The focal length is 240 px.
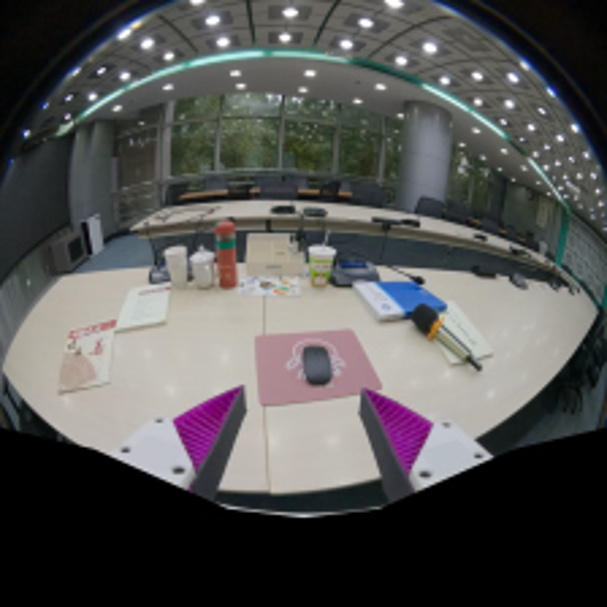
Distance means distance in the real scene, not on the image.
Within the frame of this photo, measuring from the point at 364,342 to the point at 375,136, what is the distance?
5994 millimetres

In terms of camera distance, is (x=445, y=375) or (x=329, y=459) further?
(x=445, y=375)

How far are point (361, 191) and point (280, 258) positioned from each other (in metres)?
2.967

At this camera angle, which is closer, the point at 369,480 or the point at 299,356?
the point at 369,480

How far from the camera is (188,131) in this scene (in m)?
3.693

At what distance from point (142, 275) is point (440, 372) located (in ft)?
3.699

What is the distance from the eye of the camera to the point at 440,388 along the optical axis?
45.9 cm

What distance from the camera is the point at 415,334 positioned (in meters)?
0.631

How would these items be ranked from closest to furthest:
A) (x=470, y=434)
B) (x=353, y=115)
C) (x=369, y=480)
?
(x=369, y=480)
(x=470, y=434)
(x=353, y=115)

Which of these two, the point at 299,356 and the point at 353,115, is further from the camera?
the point at 353,115

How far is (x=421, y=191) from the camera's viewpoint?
353.5cm

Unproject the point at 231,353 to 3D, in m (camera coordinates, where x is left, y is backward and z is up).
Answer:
(0.169, -0.529, -0.119)

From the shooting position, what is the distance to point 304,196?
409.6 centimetres

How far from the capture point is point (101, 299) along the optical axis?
65.9 cm

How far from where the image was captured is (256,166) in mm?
4594

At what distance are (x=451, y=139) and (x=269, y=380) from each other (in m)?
5.039

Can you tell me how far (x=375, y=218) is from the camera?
6.373ft

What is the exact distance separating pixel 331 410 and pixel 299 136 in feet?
18.477

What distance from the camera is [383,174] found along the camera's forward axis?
203.29 inches

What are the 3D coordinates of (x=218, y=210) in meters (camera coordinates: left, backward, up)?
(0.816, -2.036, 0.883)

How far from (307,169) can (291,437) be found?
563.3cm

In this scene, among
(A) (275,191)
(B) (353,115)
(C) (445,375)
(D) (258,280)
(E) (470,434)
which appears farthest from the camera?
(B) (353,115)

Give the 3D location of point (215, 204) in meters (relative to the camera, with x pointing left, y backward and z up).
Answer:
(0.990, -2.367, 1.098)
